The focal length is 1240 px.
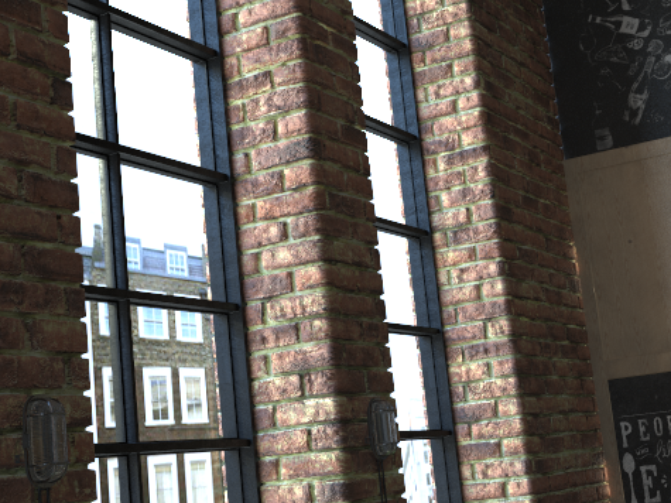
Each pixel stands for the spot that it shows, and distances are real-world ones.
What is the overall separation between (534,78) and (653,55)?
47 cm

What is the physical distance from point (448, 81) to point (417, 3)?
323 mm

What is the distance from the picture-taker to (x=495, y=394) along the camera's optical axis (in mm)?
4127

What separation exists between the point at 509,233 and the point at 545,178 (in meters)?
0.54

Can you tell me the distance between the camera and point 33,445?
206 centimetres

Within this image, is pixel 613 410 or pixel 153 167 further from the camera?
pixel 613 410

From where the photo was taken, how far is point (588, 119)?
4923 mm

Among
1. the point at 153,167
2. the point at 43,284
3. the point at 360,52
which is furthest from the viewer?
the point at 360,52

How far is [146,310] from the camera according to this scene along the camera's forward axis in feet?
9.54

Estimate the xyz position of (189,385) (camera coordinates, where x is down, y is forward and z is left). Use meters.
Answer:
(0.32, 3.01, 0.35)

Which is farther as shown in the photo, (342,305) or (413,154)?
(413,154)

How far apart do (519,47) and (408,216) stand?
908 millimetres

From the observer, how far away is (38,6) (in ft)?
7.58

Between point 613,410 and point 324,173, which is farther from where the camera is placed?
point 613,410

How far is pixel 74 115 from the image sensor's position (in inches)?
110

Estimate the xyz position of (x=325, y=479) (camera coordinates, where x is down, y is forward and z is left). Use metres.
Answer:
(0.55, 3.03, 0.02)

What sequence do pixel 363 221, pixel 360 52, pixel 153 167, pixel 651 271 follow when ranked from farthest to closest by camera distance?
pixel 651 271, pixel 360 52, pixel 363 221, pixel 153 167

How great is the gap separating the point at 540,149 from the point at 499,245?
2.24 ft

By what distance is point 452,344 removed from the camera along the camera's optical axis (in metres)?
4.22

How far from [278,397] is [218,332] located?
0.74 ft

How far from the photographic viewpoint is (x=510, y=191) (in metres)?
4.35

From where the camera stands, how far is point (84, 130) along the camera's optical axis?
2.82 metres

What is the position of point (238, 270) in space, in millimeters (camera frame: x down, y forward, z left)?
(49, 3199, 250)
